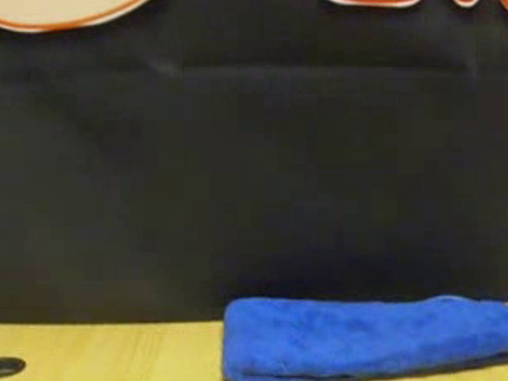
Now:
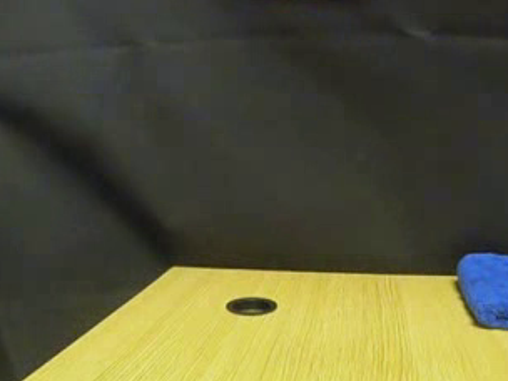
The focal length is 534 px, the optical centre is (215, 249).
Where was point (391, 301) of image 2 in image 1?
[145, 356]
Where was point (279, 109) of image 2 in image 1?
[22, 157]
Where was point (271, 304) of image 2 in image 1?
[21, 365]
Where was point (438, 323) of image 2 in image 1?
[184, 380]
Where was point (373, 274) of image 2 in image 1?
[136, 324]
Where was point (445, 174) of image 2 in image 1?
[197, 216]
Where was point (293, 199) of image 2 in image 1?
[43, 250]
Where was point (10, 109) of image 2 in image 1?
out of view
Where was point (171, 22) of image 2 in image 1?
out of view
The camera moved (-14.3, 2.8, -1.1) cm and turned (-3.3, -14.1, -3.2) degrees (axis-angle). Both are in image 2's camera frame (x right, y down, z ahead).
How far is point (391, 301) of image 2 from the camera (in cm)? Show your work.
Match in image 1: (145, 356)
Lens distortion: too large to triangulate
Depth ~ 57.4 cm
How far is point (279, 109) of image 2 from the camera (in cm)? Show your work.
Match in image 1: (22, 157)
Lens distortion: too large to triangulate
Depth ~ 61.0 cm
